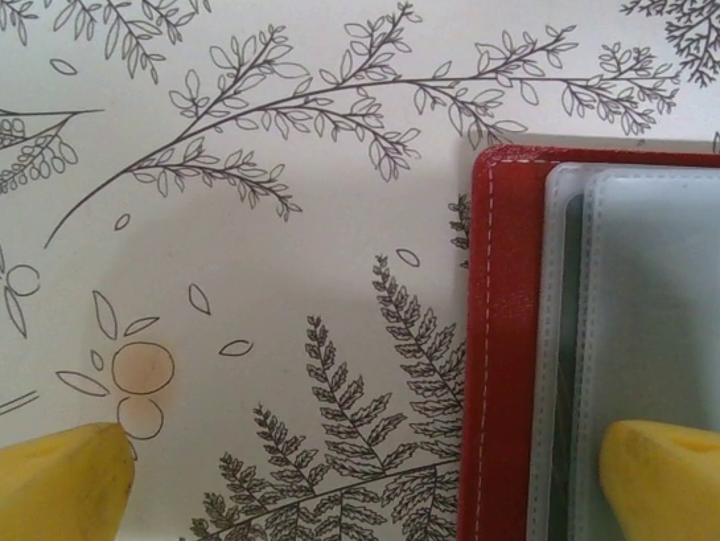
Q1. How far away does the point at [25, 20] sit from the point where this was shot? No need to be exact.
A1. It's 4 inches away.

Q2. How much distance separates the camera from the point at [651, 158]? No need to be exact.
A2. It's roughly 4 inches from the lens.

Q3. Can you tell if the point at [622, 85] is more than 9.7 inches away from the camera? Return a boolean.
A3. False

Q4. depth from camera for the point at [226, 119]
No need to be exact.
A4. 4 inches, roughly.

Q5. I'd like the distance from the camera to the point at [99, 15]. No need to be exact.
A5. 4 inches.

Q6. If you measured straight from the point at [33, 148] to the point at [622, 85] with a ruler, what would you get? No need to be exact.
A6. About 5 inches.

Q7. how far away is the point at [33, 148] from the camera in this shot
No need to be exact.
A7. I'd estimate 4 inches.

